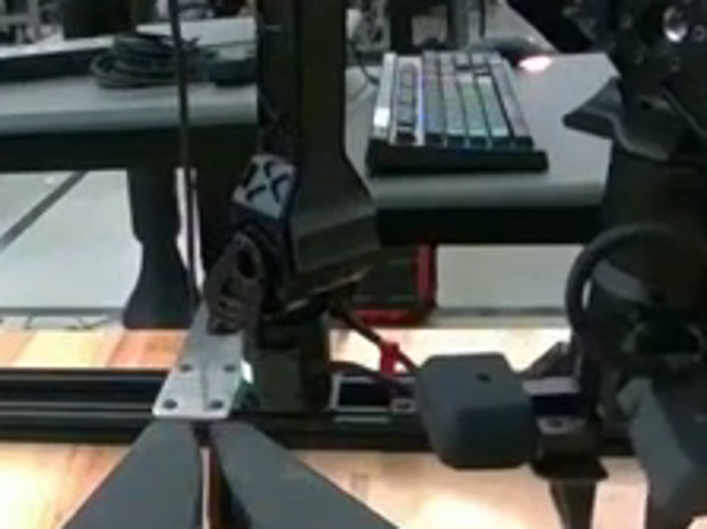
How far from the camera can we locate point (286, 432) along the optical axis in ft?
2.115

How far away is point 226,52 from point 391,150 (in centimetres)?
23.3

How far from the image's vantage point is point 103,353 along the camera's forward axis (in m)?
0.769

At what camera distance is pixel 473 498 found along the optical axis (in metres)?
0.595

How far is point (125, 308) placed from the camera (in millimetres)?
2960

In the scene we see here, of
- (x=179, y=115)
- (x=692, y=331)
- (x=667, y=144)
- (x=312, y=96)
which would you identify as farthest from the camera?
(x=179, y=115)

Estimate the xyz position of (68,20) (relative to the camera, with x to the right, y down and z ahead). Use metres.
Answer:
(-0.358, -0.309, 1.255)

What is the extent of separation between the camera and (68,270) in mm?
3254

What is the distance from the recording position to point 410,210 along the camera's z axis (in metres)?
0.922

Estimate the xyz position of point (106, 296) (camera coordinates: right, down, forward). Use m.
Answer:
(-0.752, 0.096, 3.047)

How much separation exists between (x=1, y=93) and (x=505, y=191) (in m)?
0.522

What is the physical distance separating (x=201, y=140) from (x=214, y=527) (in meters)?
0.871

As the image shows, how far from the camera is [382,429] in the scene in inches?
25.23

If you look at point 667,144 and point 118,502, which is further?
point 667,144

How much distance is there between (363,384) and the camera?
682 millimetres

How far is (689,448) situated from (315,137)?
0.256 meters

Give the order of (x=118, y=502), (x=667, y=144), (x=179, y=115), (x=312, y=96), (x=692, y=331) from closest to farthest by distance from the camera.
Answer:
(x=118, y=502), (x=667, y=144), (x=692, y=331), (x=312, y=96), (x=179, y=115)

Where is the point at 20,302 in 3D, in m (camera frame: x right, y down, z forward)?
(-1.026, 0.117, 3.046)

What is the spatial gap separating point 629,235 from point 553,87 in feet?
2.737

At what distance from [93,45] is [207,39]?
5.92 inches

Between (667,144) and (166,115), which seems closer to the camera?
(667,144)

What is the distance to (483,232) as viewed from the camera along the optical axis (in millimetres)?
938

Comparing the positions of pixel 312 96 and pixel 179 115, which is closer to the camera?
pixel 312 96
